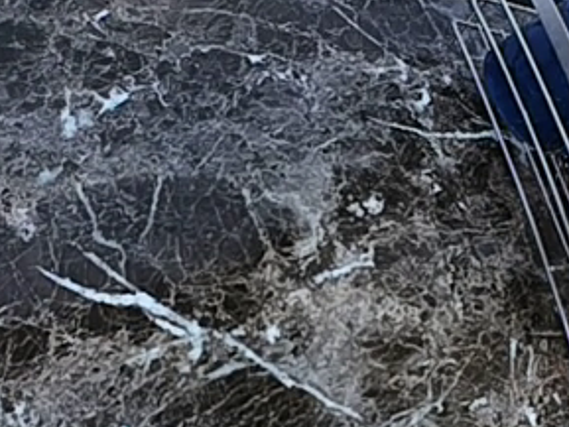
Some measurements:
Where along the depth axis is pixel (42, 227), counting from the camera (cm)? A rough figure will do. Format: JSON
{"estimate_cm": 29}
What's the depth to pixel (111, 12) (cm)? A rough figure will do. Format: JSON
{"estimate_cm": 36}
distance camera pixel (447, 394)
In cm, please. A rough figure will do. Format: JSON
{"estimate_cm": 36}
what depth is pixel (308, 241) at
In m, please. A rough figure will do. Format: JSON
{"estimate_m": 0.36}
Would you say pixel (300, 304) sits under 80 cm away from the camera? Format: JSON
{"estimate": true}
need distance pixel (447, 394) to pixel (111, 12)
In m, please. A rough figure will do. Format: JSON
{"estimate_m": 0.28}
